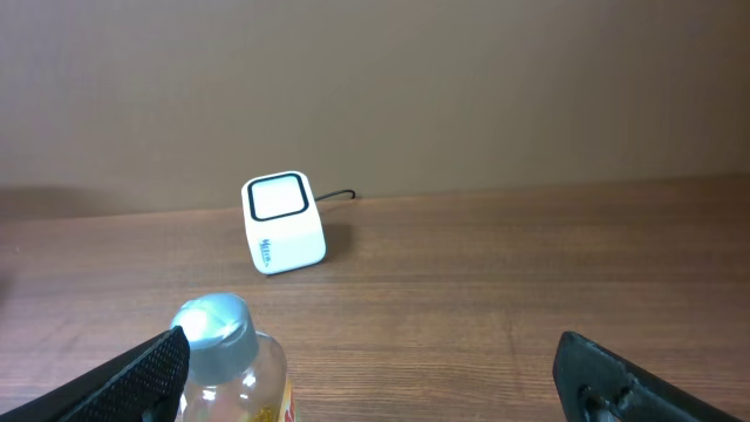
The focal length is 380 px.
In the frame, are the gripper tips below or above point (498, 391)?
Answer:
above
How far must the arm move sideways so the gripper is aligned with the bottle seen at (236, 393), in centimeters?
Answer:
left 5.4cm
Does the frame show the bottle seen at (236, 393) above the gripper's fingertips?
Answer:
no
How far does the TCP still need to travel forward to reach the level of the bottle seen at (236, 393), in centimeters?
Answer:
approx. 3.5cm
